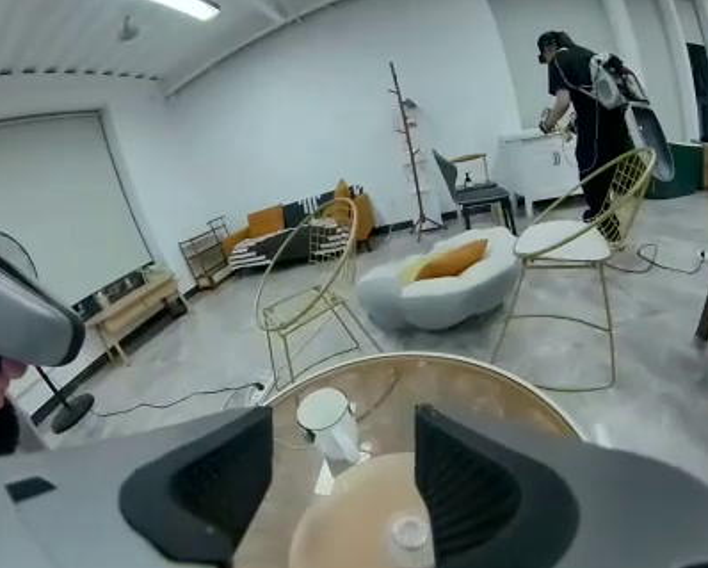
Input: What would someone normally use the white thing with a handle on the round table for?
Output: Drinking hot drinks
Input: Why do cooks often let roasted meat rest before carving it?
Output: So it keeps more of its juices
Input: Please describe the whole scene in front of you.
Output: My gripper is open above a round table that holds a white mug. Beyond it are two gold wire-framed chairs, a pale cushioned seat with an orange pillow, a sofa along the far wall and a tall wooden stand. On the right, a person dressed in black with a backpack is standing at a white cabinet.
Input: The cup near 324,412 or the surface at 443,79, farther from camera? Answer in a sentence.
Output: From the camera's viewpoint, the farther of the cup near 324,412 and the surface at 443,79 is the surface at 443,79.
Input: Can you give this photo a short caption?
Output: A gripper reaches over a round table in a bright room with assorted chairs and a person working in the background.
